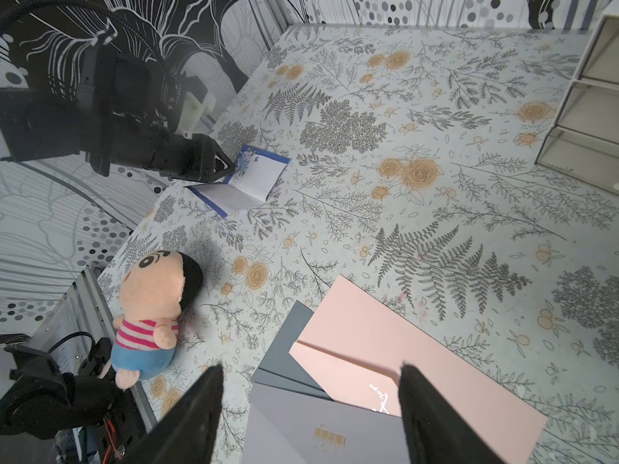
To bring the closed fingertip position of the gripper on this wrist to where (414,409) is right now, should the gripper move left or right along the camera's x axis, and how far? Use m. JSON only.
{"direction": "right", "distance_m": 0.032}

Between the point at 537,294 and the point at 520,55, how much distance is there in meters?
0.301

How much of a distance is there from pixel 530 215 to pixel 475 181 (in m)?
0.064

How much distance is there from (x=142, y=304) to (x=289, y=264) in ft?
0.679

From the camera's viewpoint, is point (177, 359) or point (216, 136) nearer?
point (177, 359)

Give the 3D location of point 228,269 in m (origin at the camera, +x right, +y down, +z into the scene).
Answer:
(-0.130, 0.057, 0.419)

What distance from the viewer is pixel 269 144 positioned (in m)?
0.494

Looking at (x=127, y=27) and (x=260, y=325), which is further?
(x=127, y=27)

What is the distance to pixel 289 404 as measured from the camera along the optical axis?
298 millimetres

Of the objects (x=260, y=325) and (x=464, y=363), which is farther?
(x=260, y=325)

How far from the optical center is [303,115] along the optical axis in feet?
1.591

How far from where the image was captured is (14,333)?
568 millimetres

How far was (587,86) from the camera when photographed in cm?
20.5

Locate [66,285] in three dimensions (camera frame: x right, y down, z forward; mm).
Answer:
(-555, 113, 595)

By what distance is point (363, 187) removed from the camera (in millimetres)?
371

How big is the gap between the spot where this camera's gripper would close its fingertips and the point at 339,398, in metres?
0.217

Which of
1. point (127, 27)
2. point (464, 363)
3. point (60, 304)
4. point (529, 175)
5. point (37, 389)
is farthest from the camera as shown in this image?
point (60, 304)

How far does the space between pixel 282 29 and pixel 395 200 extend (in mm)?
596

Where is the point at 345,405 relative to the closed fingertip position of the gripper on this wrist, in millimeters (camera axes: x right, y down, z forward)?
(36, 118, 175)

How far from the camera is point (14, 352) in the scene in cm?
32.8

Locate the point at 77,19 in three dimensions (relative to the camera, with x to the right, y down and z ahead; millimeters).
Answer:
(-390, -332, 438)

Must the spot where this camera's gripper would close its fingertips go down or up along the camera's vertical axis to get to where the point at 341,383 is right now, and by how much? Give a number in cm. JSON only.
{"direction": "down", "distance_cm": 10.2}

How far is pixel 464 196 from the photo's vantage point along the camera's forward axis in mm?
307

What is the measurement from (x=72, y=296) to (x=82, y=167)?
0.269m

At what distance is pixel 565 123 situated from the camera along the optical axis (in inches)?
9.27

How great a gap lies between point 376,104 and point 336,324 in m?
0.323

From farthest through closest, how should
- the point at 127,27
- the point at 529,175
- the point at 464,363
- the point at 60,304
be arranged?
the point at 60,304
the point at 127,27
the point at 529,175
the point at 464,363
